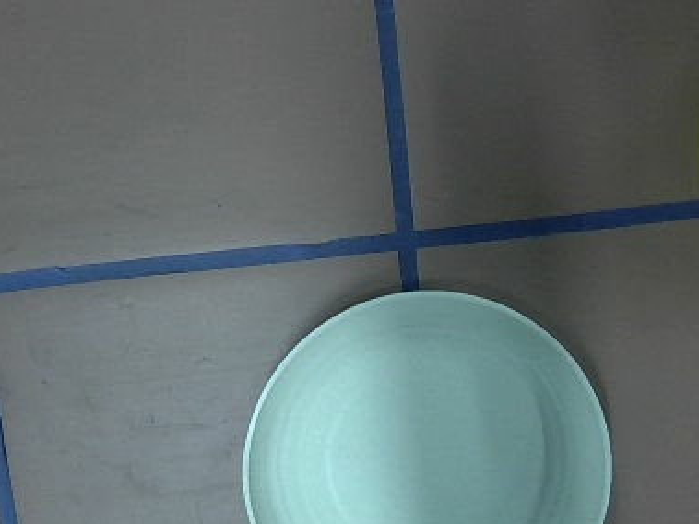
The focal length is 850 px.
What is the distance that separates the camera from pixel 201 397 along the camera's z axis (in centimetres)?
48.1

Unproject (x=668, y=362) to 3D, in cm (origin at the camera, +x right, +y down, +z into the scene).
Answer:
(18.0, 5.7, 47.8)

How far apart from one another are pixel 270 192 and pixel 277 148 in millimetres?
25

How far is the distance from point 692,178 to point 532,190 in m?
0.089

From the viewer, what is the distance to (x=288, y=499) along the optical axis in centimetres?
47.5

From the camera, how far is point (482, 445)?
1.570 feet

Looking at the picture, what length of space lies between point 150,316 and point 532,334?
0.211 meters

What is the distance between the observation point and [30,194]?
1.561 ft

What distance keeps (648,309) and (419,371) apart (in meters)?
0.133

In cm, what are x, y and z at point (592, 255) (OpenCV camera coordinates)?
(13.6, -0.4, 47.6)

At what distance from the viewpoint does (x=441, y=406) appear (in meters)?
0.478

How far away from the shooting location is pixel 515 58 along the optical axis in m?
0.471

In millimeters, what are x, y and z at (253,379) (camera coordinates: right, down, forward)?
(-54, 66, 480)

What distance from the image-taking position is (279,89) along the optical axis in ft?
1.549

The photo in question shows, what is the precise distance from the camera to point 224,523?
0.485m

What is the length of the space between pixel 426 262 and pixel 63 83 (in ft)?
0.727

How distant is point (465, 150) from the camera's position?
47.3cm

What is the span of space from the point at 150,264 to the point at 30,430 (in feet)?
0.387
